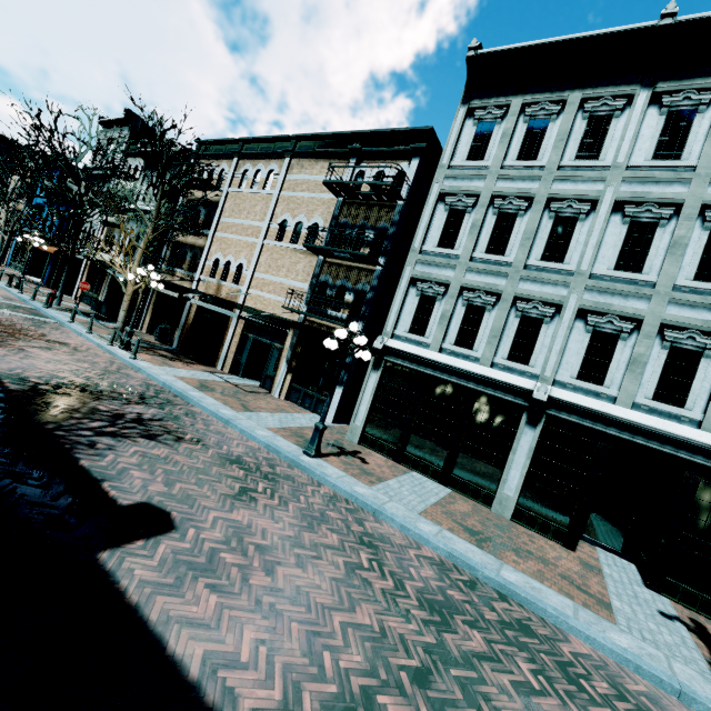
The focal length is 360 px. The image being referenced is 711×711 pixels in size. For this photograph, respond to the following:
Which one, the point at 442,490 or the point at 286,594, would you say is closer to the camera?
the point at 286,594

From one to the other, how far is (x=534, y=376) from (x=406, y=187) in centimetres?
863

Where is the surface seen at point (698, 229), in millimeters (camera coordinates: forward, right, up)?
(8625, 8315, 3059)

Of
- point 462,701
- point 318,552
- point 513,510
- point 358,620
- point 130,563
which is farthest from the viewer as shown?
point 513,510

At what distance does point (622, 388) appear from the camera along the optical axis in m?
8.73

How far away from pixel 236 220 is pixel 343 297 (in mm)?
8496

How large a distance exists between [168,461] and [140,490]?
124 centimetres

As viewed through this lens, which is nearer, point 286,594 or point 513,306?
point 286,594

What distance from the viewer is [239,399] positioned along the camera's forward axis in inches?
510

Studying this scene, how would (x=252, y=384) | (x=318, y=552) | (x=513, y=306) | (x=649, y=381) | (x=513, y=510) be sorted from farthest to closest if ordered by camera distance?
(x=252, y=384)
(x=513, y=306)
(x=513, y=510)
(x=649, y=381)
(x=318, y=552)

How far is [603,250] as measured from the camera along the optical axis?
9539mm

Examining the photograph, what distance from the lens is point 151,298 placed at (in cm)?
2164

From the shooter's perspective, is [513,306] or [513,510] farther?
[513,306]

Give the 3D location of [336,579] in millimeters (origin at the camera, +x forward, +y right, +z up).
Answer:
(5020, -275, -3161)

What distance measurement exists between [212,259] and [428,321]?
43.8 ft

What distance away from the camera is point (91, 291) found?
25.8 meters

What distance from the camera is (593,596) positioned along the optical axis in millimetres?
6852

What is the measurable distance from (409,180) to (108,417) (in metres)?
12.4

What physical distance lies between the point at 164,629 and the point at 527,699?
405 centimetres

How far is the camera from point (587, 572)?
7852 millimetres

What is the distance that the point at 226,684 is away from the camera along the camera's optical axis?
3129 mm

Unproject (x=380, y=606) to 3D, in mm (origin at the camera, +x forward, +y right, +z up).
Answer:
(4777, 336, -3367)

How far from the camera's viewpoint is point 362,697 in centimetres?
343
